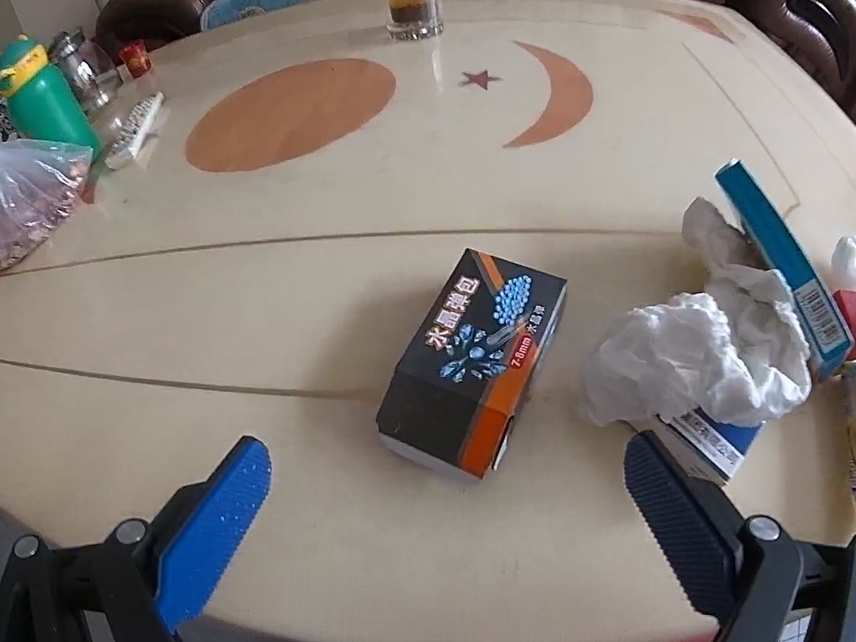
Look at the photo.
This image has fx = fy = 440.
> How long is the black box, as best you can tell? In centimetres, please. Number only.
9.6
> Judging by the image, how wide do you think the black box is? In centimetres, please. Number only.
5.0
> Say which is nearer to the lens: the black box or the white tissue at (727, 349).
white tissue
